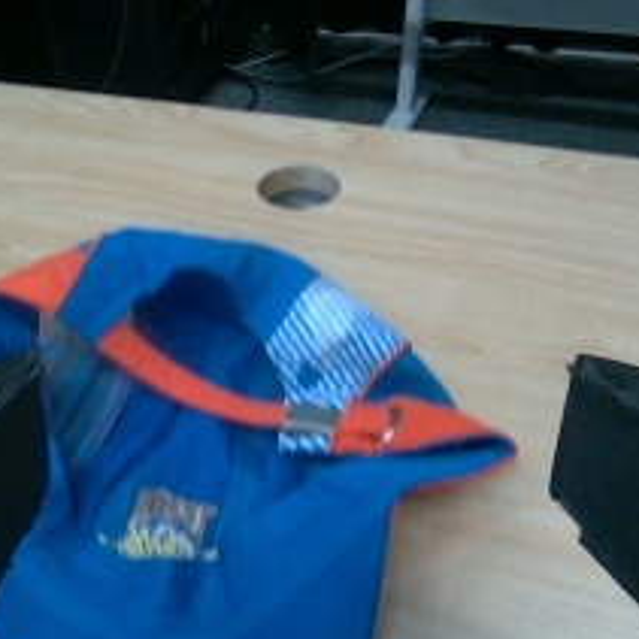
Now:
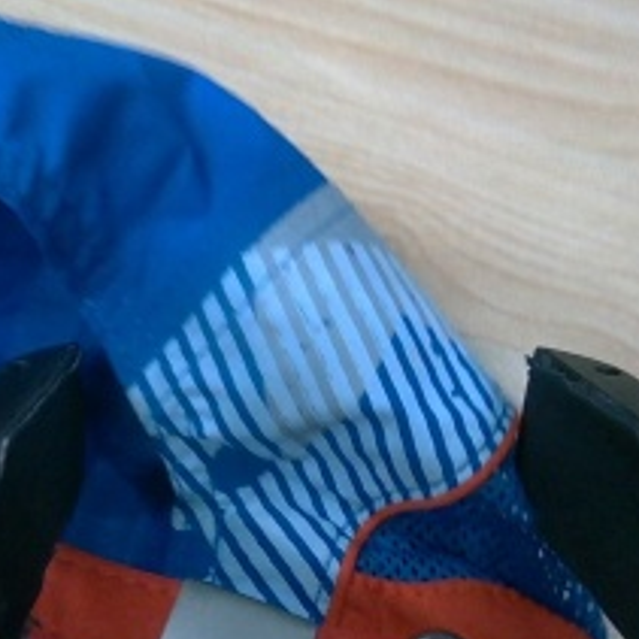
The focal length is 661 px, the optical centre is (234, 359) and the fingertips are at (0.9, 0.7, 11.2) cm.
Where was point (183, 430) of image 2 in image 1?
[286, 360]
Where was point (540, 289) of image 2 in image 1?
[424, 324]
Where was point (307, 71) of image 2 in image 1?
[315, 258]
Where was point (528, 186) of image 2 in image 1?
[415, 290]
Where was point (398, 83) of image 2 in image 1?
[355, 258]
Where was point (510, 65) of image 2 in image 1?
[403, 248]
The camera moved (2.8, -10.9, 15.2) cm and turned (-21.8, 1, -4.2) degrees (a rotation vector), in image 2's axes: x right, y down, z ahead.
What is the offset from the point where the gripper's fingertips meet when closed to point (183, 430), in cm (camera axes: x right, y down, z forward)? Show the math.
In image 1: (286, 360)
Lens distortion: small
Without the rotation = (286, 360) rotated by (21.8, -1, 4.2) degrees = (287, 100)
Parallax in y = 100 - 430 = -330 px
Pixels from centre = 100 - 359 = -259 px
Depth = (focal length · move down - pixels from centre · move ahead) / parallax = (661 · (-10.9) - (-259) · 15.2) / (-330) = (-7204.9 - (-3936.8)) / (-330) = -3268.1 / (-330) = 9.9 cm
Right of the camera = (x - centre x) · depth / focal length = (183 - 234) · 9.9 / 661 = -0.8 cm
Down from the camera = (y - centre y) · depth / focal length = (430 - 359) · 9.9 / 661 = 1.1 cm
From the fingertips = (right, down, depth) - fingertips = (-0.8, 1.1, 9.9) - (0.9, 0.7, 11.2) = (-1.7, 0.4, -1.3) cm
Would closing now pinch that exact spot? yes
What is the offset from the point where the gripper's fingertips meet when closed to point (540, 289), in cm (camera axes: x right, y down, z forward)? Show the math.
In image 1: (424, 324)
Lens distortion: small
Without the rotation = (424, 324) rotated by (21.8, -1, 4.2) degrees = (441, 70)
Parallax in y = 70 - 289 = -219 px
Pixels from centre = 70 - 359 = -289 px
Depth = (focal length · move down - pixels from centre · move ahead) / parallax = (661 · (-10.9) - (-289) · 15.2) / (-219) = (-7204.9 - (-4392.8)) / (-219) = -2812.1 / (-219) = 12.8 cm
Right of the camera = (x - centre x) · depth / focal length = (540 - 234) · 12.8 / 661 = 5.9 cm
Down from the camera = (y - centre y) · depth / focal length = (289 - 359) · 12.8 / 661 = -1.4 cm
From the fingertips = (right, down, depth) - fingertips = (5.9, -1.4, 12.8) - (0.9, 0.7, 11.2) = (5.0, -2.1, 1.6) cm
Would closing now pinch that exact spot? no
